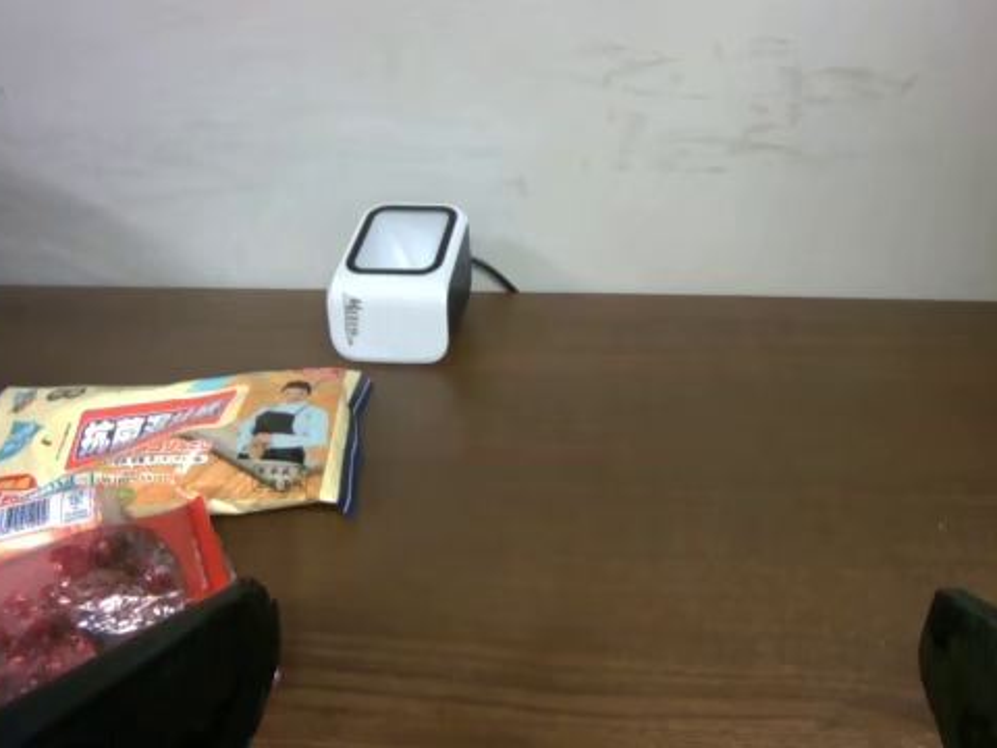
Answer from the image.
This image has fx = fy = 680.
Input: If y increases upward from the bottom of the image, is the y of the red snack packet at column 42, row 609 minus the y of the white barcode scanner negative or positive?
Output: Negative.
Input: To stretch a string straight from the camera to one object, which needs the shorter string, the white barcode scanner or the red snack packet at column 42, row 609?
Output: The red snack packet.
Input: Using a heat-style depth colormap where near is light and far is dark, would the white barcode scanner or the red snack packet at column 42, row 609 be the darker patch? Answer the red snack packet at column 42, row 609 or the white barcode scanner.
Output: The white barcode scanner.
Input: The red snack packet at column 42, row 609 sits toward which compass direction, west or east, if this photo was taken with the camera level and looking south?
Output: East.
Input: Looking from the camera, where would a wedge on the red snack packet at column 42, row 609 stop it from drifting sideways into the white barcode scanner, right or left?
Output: Right.
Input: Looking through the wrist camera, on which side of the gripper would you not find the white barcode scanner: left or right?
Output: Right.
